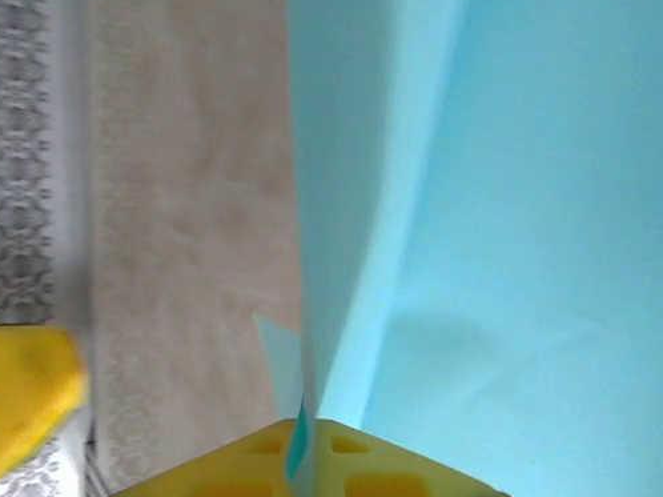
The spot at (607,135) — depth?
14.7 cm

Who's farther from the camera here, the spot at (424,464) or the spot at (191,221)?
the spot at (191,221)

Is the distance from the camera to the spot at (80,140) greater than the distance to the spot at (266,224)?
yep

